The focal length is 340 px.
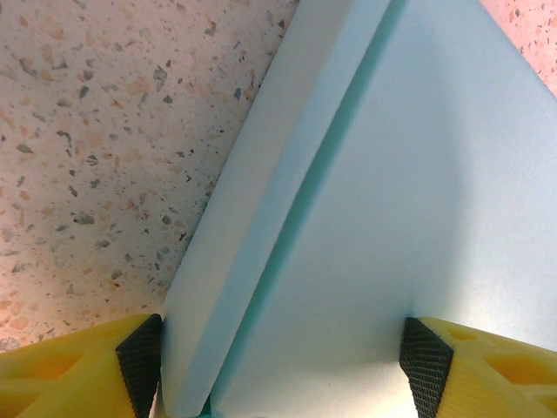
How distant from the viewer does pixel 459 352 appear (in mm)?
68

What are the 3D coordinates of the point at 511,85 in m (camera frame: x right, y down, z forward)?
(0.057, -0.030, 0.083)

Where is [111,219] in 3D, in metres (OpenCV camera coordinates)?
(-0.044, 0.003, 0.089)

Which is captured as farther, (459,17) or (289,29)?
(289,29)

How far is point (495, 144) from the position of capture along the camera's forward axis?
86 mm

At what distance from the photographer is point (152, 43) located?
8.2 centimetres

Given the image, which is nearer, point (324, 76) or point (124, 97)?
point (324, 76)

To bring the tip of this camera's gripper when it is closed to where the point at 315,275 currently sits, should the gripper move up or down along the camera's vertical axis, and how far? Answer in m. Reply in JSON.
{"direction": "up", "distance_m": 0.019}

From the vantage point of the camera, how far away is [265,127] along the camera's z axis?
76mm

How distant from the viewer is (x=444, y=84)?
0.07m

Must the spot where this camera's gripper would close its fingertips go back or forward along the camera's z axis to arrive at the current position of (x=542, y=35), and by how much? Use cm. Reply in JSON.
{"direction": "forward", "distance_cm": 4.8}

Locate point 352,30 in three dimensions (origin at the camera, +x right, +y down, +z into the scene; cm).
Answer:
(1.3, -3.2, 6.0)

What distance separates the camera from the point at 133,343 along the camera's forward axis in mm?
76

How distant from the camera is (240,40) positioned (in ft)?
0.30

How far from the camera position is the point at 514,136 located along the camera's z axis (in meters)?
0.09

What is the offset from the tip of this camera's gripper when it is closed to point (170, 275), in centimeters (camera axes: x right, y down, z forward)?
(-3.3, -1.4, 0.7)

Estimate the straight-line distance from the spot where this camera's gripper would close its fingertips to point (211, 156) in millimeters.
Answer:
53

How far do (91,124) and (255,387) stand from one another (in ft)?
0.24

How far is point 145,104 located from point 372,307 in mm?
77

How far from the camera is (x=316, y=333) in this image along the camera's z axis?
0.08 metres

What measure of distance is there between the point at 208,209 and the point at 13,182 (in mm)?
45

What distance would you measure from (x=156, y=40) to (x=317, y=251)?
0.06 metres

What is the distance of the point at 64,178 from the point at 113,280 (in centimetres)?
3.0

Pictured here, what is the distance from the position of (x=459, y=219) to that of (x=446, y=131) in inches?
0.96
